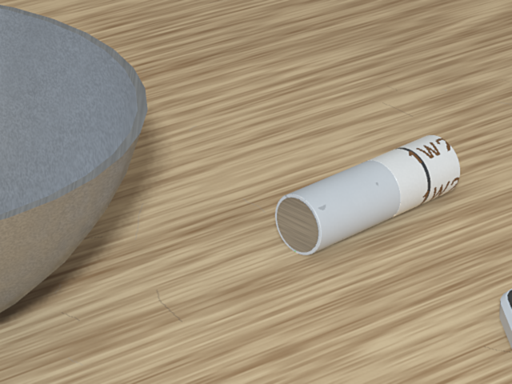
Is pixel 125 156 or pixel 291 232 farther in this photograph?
pixel 291 232

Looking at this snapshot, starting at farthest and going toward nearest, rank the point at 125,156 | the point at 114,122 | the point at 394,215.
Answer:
the point at 394,215 → the point at 114,122 → the point at 125,156

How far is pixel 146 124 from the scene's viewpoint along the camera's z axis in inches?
30.24

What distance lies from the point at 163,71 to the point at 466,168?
139 millimetres

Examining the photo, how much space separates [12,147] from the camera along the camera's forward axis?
68.5cm

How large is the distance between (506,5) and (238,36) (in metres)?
0.123

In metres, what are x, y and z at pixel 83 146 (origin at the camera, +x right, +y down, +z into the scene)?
(-0.055, -0.015, 0.661)

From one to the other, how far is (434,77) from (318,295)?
7.38 inches

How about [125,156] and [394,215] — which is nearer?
[125,156]

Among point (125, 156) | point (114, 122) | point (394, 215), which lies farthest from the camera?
point (394, 215)

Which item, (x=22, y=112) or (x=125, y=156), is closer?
(x=125, y=156)

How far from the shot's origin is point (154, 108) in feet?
2.564

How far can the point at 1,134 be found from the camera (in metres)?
0.689

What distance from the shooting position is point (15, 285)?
22.95 inches

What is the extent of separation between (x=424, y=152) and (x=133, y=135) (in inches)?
5.40

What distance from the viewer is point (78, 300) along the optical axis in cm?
64.6

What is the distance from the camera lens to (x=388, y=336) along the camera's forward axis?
63.1 centimetres

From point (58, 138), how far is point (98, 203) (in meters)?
0.087

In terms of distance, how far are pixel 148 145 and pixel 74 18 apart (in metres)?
0.130

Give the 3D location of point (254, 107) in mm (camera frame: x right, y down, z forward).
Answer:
(0, -32, 785)

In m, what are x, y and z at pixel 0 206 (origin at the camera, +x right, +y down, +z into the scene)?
(-0.083, 0.005, 0.676)

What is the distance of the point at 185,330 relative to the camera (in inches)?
24.85

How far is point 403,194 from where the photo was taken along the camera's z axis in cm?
69.2
